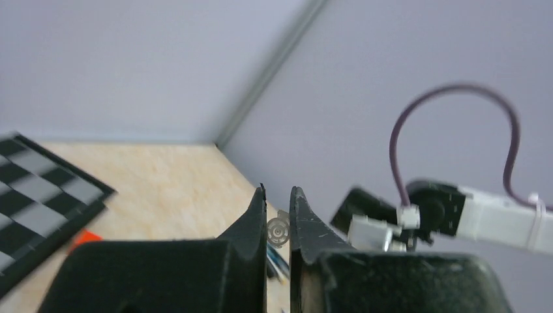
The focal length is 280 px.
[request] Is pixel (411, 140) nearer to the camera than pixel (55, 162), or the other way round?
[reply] pixel (55, 162)
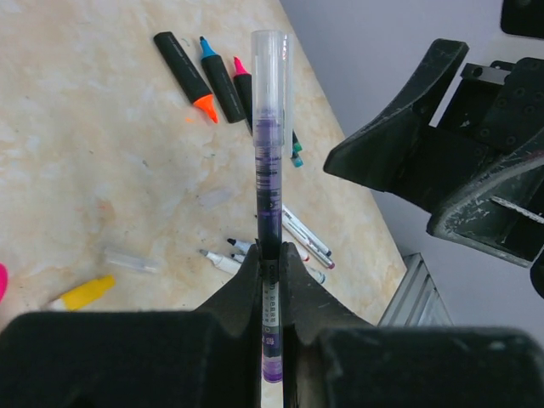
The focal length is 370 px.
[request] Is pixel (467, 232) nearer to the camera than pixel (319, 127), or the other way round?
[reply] pixel (467, 232)
